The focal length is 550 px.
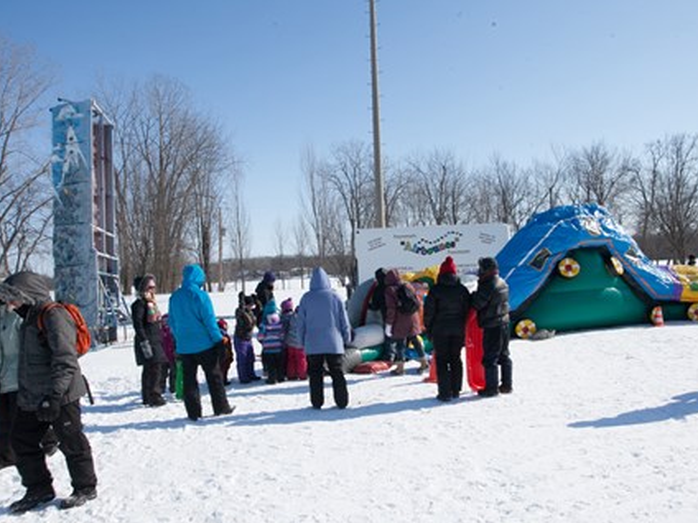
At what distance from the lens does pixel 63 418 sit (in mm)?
3911

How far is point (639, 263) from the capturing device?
35.4 feet

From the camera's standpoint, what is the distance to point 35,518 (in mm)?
3832

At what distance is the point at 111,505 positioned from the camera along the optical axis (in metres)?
3.93

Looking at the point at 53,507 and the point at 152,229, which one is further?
the point at 152,229

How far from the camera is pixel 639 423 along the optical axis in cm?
481

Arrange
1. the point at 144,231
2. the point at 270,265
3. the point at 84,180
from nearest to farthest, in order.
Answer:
the point at 84,180
the point at 144,231
the point at 270,265

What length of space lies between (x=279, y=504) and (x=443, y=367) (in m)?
2.86

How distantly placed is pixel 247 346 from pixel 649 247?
152 ft

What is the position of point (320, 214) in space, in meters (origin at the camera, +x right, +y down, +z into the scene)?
(-1.96, -3.30, 39.33)

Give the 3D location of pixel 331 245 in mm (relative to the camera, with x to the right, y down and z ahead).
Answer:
(-1161, -1096, 39510)

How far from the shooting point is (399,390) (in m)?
6.86

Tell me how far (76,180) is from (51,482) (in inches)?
434

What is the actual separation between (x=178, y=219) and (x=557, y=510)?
105 feet

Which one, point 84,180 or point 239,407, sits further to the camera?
point 84,180

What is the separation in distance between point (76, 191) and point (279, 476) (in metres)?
11.6

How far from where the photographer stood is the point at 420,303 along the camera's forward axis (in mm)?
8057

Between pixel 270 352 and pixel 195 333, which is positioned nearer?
pixel 195 333

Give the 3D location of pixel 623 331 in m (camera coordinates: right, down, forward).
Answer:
(5.28, 1.35, 10.25)

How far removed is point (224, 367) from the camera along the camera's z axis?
697 centimetres

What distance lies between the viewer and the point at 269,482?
13.5 ft

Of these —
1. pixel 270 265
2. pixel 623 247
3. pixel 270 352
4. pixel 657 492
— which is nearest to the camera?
pixel 657 492

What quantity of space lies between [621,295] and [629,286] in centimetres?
29
